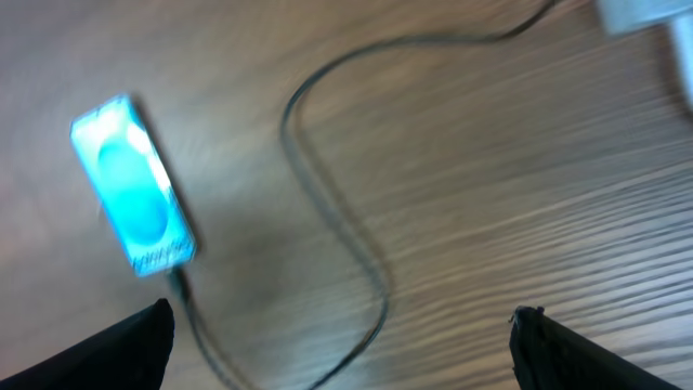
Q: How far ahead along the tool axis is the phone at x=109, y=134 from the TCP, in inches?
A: 8.5 in
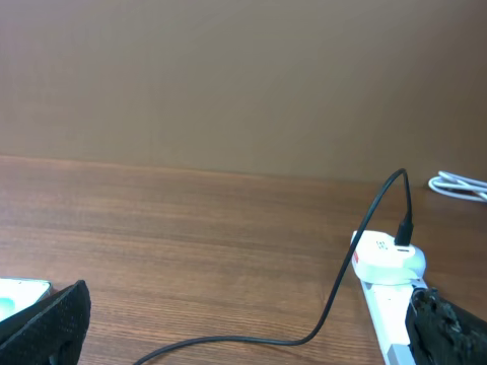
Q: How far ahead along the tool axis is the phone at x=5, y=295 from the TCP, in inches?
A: 6.7 in
